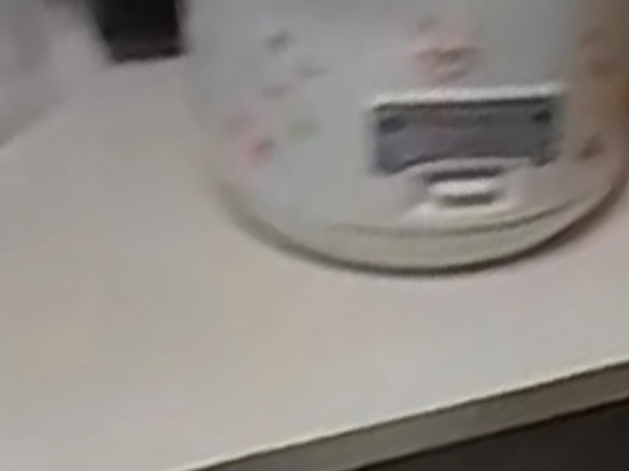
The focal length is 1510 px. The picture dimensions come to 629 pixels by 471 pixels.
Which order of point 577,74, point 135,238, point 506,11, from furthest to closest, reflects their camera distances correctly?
point 135,238
point 577,74
point 506,11

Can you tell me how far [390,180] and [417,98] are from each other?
0.057 meters

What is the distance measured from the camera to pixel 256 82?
2.622ft

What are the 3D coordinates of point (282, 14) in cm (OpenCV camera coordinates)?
(-1.6, -11.2, 76.9)

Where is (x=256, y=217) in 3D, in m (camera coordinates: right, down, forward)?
(-0.032, -0.010, 0.845)

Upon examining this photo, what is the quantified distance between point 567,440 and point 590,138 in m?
0.166

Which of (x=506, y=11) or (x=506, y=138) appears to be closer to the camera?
(x=506, y=11)

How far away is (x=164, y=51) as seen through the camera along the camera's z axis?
101.2 centimetres

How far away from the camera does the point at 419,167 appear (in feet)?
2.562

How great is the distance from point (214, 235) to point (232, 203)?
21 millimetres

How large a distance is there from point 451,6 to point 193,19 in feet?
0.797

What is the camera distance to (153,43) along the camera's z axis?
39.01 inches

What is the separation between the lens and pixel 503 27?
70.0cm

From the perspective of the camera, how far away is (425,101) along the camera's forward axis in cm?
75.4

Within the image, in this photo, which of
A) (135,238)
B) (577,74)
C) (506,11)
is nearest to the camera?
(506,11)

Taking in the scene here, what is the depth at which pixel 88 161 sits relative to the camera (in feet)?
2.799

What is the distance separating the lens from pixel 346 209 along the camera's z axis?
2.647 ft

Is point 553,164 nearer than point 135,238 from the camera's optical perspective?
Yes

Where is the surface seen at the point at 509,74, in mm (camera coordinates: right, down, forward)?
(95, -79, 731)

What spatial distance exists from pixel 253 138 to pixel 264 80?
0.038 meters

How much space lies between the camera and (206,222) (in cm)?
89.5
